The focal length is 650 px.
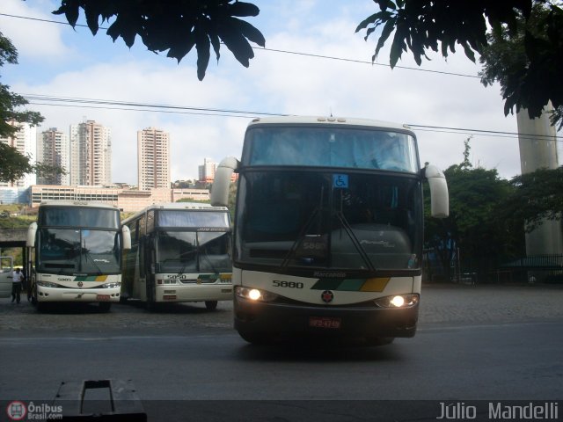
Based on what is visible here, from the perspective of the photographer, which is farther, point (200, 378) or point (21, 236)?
point (21, 236)

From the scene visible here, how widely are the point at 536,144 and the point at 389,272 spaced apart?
1550 inches

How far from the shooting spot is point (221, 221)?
20188 mm

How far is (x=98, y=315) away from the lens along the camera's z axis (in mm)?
20078

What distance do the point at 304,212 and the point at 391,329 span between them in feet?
6.70

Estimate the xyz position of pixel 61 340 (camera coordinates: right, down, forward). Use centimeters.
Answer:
(-413, 243, 1216)

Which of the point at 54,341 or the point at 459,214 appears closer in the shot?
the point at 54,341

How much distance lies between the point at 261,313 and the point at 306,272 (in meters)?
0.85

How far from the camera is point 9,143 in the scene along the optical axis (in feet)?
101

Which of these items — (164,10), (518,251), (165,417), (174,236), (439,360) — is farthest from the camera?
(518,251)

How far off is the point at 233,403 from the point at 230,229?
13912 millimetres

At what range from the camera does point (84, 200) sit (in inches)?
824

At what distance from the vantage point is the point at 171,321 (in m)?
17.6

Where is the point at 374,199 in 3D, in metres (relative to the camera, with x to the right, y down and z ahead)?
(1.34, -0.17, 9.34)

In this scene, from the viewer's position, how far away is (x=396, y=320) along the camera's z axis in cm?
909

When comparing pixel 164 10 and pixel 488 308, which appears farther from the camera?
pixel 488 308

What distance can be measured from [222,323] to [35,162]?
16.4 meters

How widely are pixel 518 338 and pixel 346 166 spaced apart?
537 centimetres

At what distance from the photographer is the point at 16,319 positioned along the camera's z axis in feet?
60.1

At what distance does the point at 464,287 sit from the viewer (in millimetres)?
37344

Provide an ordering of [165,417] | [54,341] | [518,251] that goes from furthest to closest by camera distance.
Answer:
[518,251], [54,341], [165,417]

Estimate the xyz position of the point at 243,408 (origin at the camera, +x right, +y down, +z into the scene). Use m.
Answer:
(-0.37, 1.92, 6.31)

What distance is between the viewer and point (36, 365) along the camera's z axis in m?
8.73
